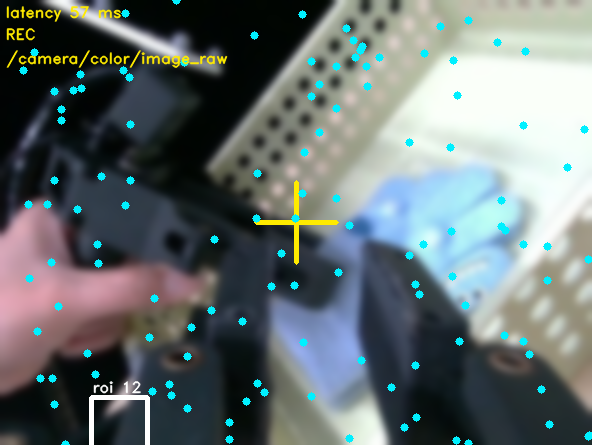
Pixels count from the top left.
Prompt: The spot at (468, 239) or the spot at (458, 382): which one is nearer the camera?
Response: The spot at (458, 382).

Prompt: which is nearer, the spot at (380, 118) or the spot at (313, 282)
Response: The spot at (313, 282).

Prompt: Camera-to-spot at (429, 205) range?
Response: 258 mm.

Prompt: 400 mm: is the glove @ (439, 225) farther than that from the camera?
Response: No.

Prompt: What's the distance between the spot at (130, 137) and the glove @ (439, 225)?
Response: 152 mm.

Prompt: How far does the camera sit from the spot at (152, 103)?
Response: 216 mm.

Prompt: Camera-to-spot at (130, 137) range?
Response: 221 mm.

